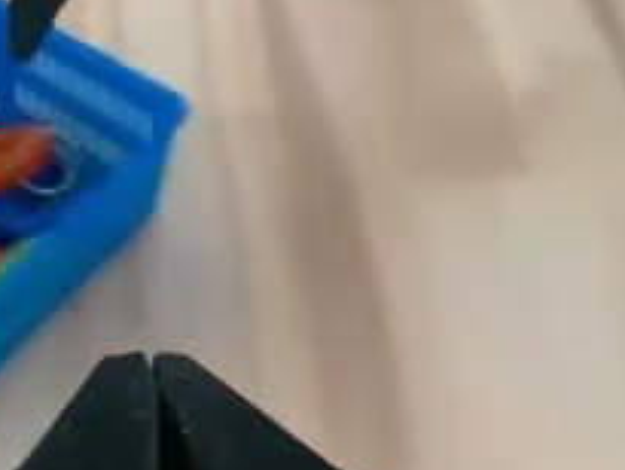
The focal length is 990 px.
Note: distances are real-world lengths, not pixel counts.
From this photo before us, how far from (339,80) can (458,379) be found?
14.3cm

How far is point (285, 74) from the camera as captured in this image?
43.6cm

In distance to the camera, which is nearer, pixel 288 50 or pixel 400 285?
pixel 400 285

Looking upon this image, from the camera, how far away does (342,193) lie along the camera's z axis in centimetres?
40.0

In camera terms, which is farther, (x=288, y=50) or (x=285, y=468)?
(x=288, y=50)

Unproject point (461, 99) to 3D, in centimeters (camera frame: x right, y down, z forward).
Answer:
(5.7, -5.5, 42.9)

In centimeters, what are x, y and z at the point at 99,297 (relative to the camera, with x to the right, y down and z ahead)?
(-8.1, 2.4, 36.8)

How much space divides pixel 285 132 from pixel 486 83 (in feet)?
0.277

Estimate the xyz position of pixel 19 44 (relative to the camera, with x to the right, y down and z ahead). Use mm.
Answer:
(-77, -51, 253)

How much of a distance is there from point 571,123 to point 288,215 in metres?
0.118

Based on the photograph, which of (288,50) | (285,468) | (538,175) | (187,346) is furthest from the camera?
(288,50)

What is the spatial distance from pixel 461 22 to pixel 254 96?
0.316 feet

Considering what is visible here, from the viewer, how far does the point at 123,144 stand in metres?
0.376

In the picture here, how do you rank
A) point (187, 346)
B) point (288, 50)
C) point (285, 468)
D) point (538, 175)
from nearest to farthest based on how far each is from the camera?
1. point (285, 468)
2. point (187, 346)
3. point (538, 175)
4. point (288, 50)

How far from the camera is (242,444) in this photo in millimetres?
83

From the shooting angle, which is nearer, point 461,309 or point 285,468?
point 285,468

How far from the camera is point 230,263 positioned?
14.92 inches

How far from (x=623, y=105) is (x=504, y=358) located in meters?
0.127

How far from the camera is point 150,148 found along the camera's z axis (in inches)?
13.33

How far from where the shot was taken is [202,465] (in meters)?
0.079

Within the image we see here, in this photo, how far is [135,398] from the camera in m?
0.091

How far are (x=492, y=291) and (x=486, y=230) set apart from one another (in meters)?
0.026

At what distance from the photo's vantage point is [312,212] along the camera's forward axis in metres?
0.394
